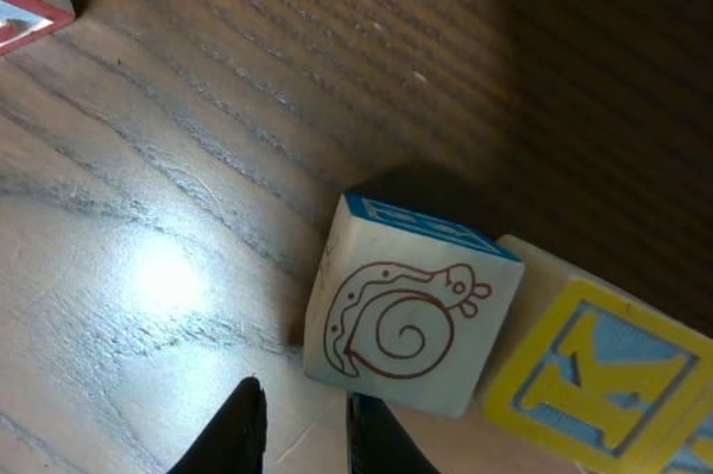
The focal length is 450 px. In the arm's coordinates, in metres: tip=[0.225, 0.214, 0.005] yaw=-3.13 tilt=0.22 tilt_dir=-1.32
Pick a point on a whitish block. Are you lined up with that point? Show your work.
Whitish block: at (602, 370)
Spot straight below the gripper: (299, 372)
Gap right in the picture ≈ 0.052 m
Gap up in the picture ≈ 0.018 m
Picture right, in the arm's axes = (cos(yaw), sin(yaw)) = (cos(-3.13), sin(-3.13)) = (-1.000, -0.012)
Picture up, in the arm's axes = (-sin(yaw), cos(yaw)) = (0.012, -1.000)
Move = gap right × picture right + gap up × picture up = 0.052 × (-1.000, -0.012) + 0.018 × (0.012, -1.000) = (-0.052, -0.019) m
Goal = tip + move = (0.225, 0.214) + (-0.052, -0.019) = (0.173, 0.195) m
Length of the move = √((-0.052)² + (-0.019)²) = 0.055 m
Lined up (within 0.02 m)? 0.055 ≥ 0.02, so no
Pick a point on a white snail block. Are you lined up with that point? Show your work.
White snail block: at (416, 279)
Spot straight below the gripper: (299, 372)
Gap right in the picture ≈ 0.020 m
Gap up in the picture ≈ 0.034 m
Picture right, in the arm's axes = (cos(yaw), sin(yaw)) = (cos(-3.13), sin(-3.13)) = (-1.000, -0.012)
Picture up, in the arm's axes = (-sin(yaw), cos(yaw)) = (0.012, -1.000)
Move = gap right × picture right + gap up × picture up = 0.020 × (-1.000, -0.012) + 0.034 × (0.012, -1.000) = (-0.020, -0.034) m
Goal = tip + move = (0.225, 0.214) + (-0.020, -0.034) = (0.205, 0.180) m
Length of the move = √((-0.020)² + (-0.034)²) = 0.039 m
Lined up (within 0.02 m)? 0.039 ≥ 0.02, so no
